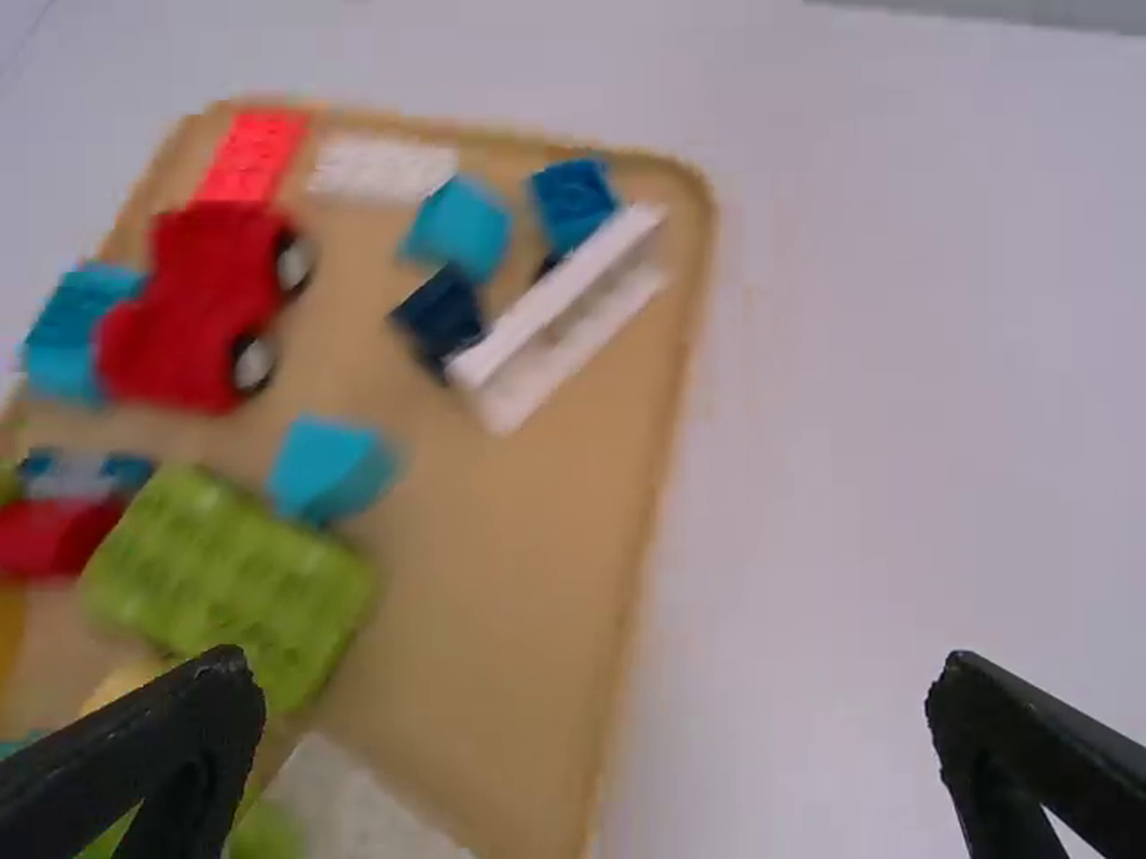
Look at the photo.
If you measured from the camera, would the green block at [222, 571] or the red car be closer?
The green block.

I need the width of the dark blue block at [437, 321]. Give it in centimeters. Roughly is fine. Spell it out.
Three centimetres.

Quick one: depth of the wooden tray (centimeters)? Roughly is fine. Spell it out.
Twenty-five centimetres.

